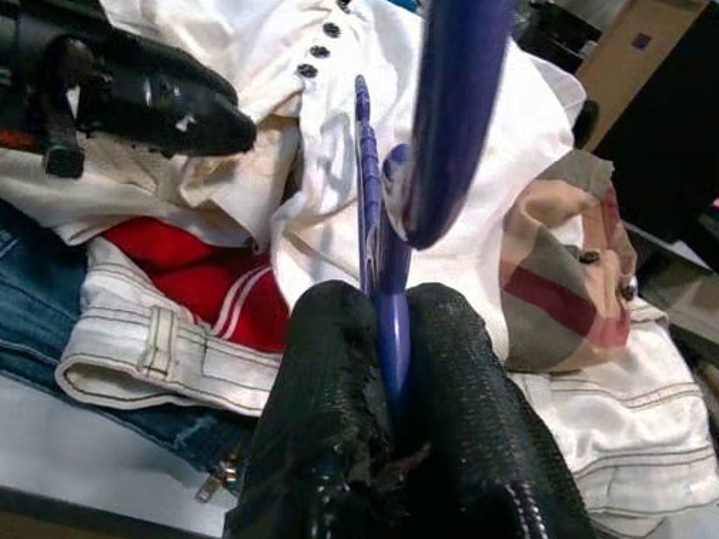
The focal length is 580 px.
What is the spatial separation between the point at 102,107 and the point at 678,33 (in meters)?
0.932

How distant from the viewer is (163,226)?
28.6 cm

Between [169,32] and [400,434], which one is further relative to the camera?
[169,32]

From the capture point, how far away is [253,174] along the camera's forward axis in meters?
0.272

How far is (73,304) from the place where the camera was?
0.266 metres

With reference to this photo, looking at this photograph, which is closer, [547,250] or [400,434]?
[400,434]

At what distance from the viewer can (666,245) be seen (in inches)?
41.46

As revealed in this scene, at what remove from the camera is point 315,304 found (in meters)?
0.082

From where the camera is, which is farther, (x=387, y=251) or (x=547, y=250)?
(x=547, y=250)

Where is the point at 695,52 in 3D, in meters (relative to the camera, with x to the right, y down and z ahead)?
(0.510, -0.330, 0.885)

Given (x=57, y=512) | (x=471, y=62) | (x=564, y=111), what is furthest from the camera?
(x=564, y=111)

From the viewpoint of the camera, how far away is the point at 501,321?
280 mm

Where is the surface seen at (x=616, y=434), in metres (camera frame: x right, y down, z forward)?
(0.140, 0.089, 0.315)

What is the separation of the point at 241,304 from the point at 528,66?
0.780 feet

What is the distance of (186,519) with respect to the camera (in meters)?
0.230

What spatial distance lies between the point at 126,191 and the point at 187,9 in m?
0.109

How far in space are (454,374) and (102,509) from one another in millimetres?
202

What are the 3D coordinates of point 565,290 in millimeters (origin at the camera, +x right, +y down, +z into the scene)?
(103, 10, 290)

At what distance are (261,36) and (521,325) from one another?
0.647ft

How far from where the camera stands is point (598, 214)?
0.352m

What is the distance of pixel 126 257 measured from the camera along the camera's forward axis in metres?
0.280

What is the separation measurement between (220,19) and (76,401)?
208 mm

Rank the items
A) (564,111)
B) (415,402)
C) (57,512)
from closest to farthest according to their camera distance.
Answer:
(415,402) < (57,512) < (564,111)
